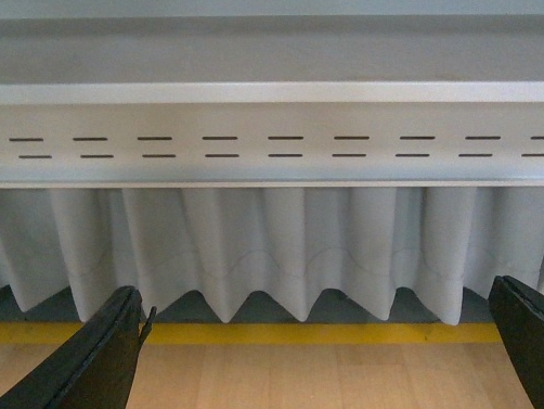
From the lens, pixel x=364, y=199 is about 0.688 m away.
From the lens, pixel x=405, y=359 is about 0.756 m away.
From the lens, pixel x=231, y=280 is about 0.789 m away.
From the lens, pixel x=223, y=360 is about 0.749 m away.
